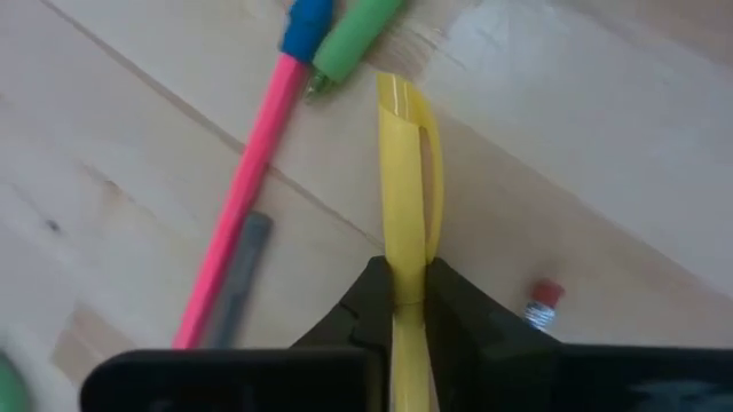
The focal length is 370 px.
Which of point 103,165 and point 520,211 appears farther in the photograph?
point 103,165

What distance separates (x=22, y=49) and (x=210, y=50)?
8.7 cm

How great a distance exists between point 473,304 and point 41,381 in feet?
0.652

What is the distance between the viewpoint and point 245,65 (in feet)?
0.402

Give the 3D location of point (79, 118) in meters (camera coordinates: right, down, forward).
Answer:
(-0.112, -0.035, 0.143)

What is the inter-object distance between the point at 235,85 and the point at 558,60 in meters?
0.099

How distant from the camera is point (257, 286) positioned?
13.0 cm

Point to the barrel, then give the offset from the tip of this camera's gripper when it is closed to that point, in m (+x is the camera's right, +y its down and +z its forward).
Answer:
[403,248], offset (-0.001, -0.008, -0.008)

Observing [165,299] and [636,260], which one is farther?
[165,299]

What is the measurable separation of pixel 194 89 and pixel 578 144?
0.403 ft

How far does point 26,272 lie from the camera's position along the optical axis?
160mm

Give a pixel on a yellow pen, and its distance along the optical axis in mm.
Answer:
(403, 172), 101 mm

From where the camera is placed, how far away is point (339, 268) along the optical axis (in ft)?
0.400

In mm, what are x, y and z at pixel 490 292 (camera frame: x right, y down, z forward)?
(36, 25, 110)

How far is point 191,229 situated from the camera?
135mm

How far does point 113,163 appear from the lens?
0.141 metres

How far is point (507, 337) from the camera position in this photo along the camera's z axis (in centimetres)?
6.3

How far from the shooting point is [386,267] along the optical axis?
0.325 feet
